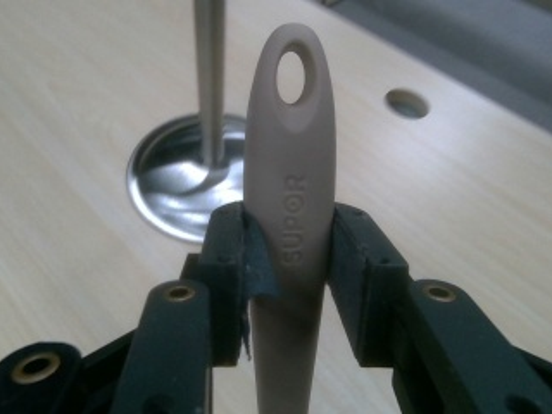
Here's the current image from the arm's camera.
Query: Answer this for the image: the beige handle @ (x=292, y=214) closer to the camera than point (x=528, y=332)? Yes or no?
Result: Yes.
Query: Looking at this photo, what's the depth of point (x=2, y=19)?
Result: 419mm, roughly.
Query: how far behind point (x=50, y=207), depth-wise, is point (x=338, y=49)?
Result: The gap is 173mm.
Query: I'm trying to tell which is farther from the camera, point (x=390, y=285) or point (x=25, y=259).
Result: point (x=25, y=259)
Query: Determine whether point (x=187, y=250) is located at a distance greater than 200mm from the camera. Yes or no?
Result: Yes.
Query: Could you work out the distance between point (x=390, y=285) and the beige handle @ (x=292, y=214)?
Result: Straight line: 28mm.
